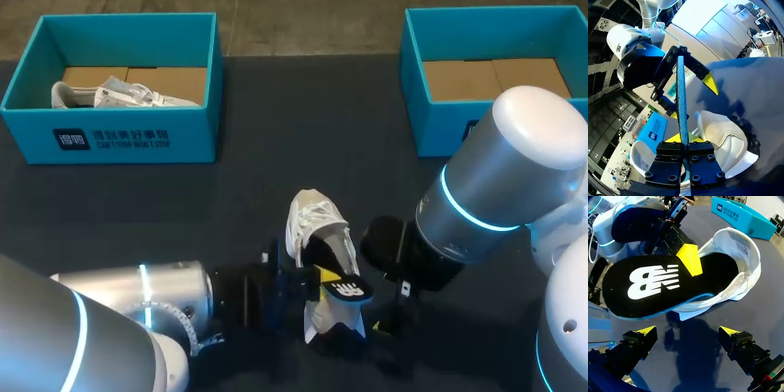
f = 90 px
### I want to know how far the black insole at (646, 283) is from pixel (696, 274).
about 5.8 centimetres

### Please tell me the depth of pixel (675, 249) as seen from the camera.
about 9.6 centimetres

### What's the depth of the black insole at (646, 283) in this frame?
about 6.1 centimetres

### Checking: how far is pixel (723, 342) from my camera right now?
about 8.5 centimetres

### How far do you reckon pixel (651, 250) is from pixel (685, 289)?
about 11.1 centimetres

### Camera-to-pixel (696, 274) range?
about 9.8 centimetres

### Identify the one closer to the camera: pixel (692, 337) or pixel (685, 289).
pixel (685, 289)

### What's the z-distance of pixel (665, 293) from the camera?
about 6.9 centimetres

